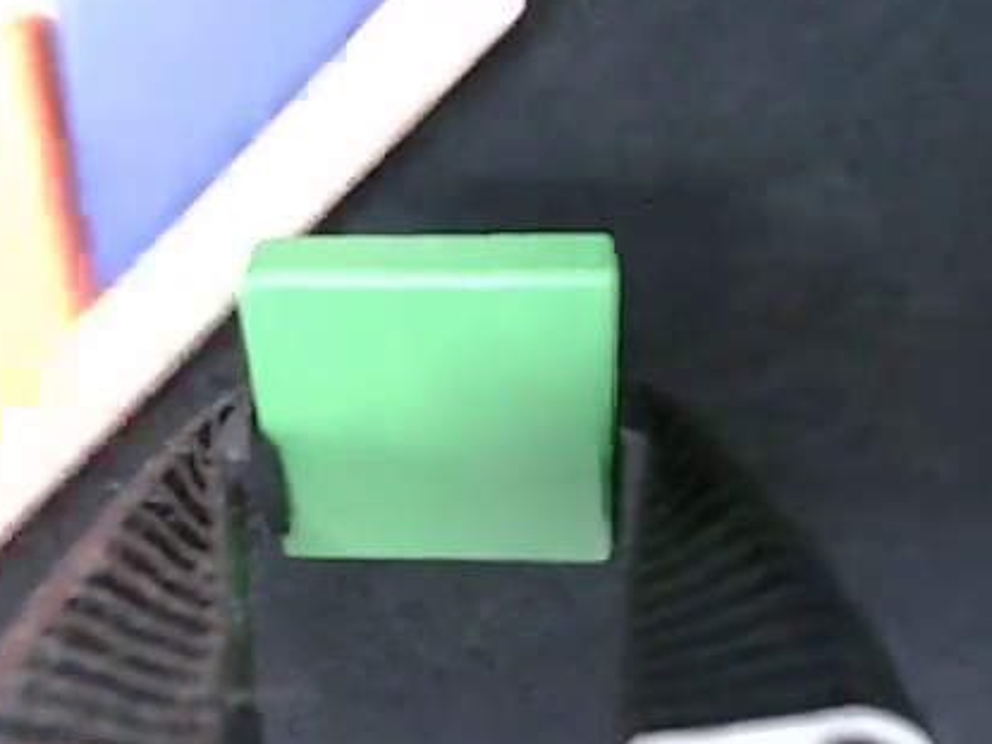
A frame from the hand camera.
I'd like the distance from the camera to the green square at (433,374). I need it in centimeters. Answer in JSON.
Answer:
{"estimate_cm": 11.3}
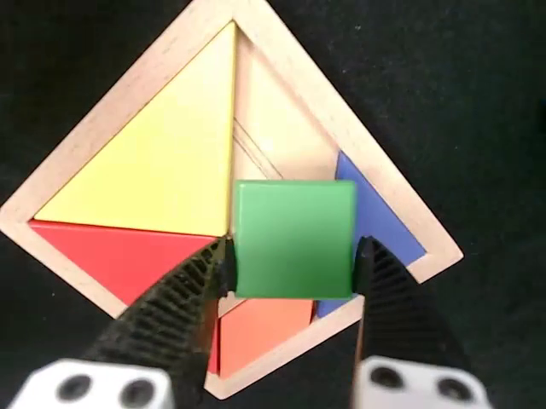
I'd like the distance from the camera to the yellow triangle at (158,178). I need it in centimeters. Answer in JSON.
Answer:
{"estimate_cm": 12.6}
